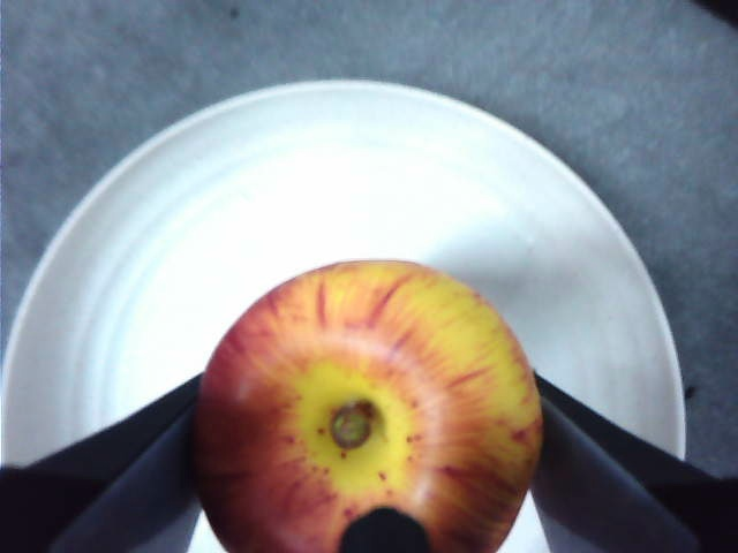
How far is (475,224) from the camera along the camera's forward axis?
176 mm

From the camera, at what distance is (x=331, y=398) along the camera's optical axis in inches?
3.57

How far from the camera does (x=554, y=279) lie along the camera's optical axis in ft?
0.561

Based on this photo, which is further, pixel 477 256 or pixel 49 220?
pixel 49 220

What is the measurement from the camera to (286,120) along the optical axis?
17.8cm

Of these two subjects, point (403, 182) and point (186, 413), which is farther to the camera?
point (403, 182)

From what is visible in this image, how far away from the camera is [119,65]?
0.669 feet

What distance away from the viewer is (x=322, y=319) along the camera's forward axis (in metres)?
0.093

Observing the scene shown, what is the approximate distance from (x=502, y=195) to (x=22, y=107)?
189 mm

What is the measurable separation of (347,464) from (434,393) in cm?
1.9

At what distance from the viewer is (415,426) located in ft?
0.288

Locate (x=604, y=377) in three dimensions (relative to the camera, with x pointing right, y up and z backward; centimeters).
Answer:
(7.1, -3.2, -16.4)

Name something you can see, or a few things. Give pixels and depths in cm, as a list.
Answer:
- plate (345, 161): 18.2 cm
- apple (369, 402): 9.0 cm

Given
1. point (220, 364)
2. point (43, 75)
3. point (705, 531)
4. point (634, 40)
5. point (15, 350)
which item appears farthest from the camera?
point (43, 75)

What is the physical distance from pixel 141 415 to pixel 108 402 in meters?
0.093

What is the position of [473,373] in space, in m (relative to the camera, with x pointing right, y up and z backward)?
(0.017, -0.017, -0.091)

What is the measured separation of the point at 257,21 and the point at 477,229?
0.117 m

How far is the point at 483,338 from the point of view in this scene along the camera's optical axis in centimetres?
9.5
